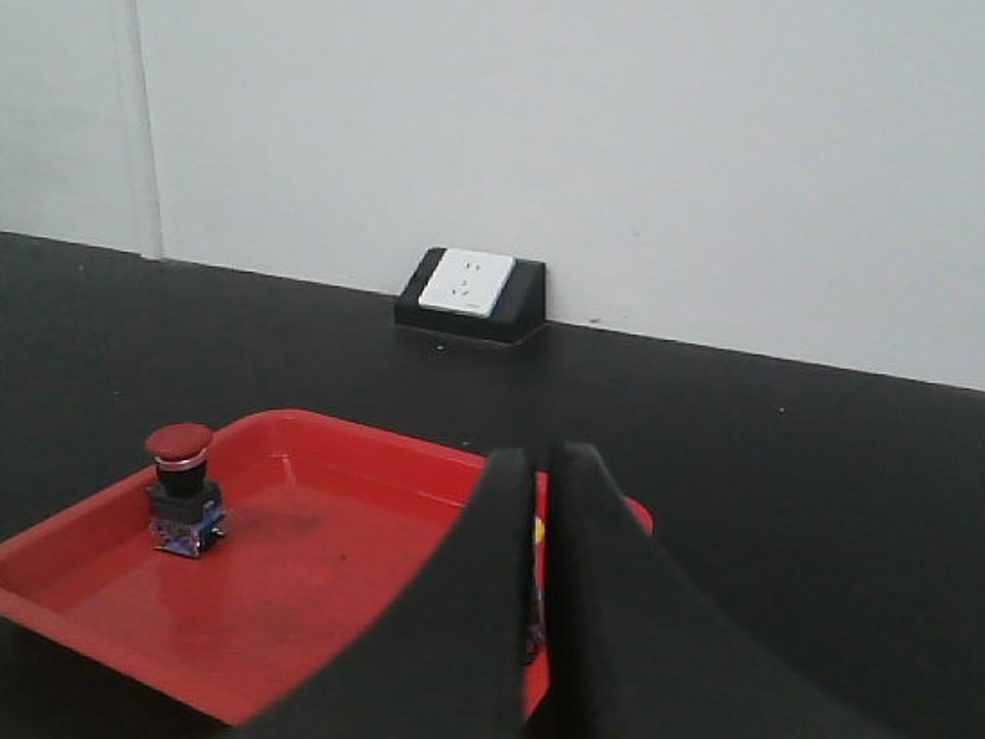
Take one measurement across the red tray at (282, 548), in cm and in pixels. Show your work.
True span ≈ 26.8 cm
Opposite edges: (82, 652), (469, 453)
Span in the image = √((469 − 82)² + (652 − 453)²) = 435 px
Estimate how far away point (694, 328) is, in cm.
95.0
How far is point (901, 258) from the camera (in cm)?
84.9
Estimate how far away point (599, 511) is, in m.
0.097
